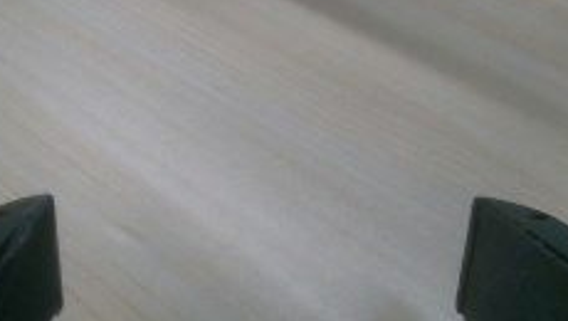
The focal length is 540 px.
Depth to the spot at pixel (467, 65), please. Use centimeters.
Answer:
Looks like 15.9 cm.
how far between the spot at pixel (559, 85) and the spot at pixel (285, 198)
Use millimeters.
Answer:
Around 82 mm, point to point.
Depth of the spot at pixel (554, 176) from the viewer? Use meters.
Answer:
About 0.144 m.
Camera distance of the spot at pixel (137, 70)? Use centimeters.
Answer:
I'd say 15.3 cm.
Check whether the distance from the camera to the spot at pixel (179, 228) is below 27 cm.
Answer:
yes
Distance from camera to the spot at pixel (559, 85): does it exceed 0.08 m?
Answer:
yes
